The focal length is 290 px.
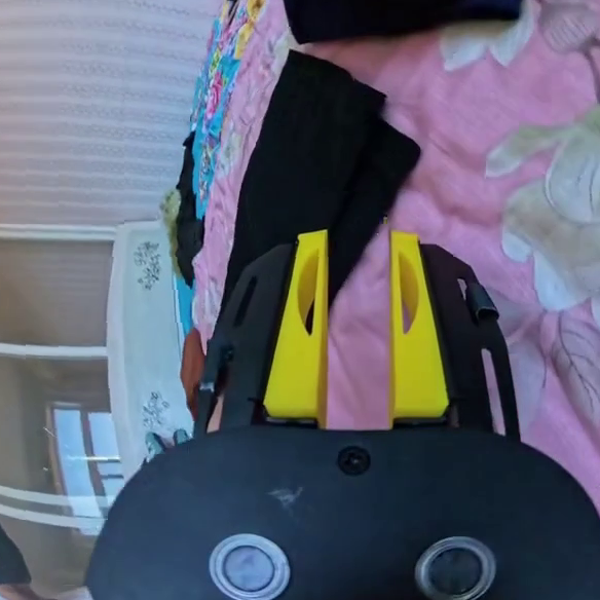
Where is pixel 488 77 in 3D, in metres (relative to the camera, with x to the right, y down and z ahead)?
(0.091, -0.108, 0.093)

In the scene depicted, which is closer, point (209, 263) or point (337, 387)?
point (337, 387)

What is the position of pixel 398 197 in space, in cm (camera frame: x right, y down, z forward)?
(5.9, -6.1, 16.0)

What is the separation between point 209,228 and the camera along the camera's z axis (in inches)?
29.07

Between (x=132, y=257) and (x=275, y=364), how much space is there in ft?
6.812

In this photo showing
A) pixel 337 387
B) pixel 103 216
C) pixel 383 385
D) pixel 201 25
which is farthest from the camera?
pixel 103 216

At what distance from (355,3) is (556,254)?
0.202 meters

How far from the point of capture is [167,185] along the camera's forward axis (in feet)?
5.975

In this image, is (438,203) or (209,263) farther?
(209,263)

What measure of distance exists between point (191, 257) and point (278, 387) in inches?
42.85

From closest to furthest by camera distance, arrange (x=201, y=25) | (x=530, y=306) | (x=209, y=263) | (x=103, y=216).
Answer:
(x=530, y=306) < (x=209, y=263) < (x=201, y=25) < (x=103, y=216)

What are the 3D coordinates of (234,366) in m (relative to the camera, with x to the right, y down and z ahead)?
(-0.018, 0.018, 0.077)

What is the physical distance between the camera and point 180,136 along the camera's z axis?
1.542m

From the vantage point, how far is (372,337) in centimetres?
19.3

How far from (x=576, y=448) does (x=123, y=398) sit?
5.526ft

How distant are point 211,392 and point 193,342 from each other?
39.83 inches

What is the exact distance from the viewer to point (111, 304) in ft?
5.284

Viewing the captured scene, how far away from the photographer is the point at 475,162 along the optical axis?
0.365ft

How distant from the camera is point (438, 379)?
0.214ft

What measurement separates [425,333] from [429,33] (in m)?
0.180

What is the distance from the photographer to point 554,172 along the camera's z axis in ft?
0.261

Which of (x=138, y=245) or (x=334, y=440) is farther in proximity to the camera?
(x=138, y=245)

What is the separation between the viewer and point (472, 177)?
0.115 metres
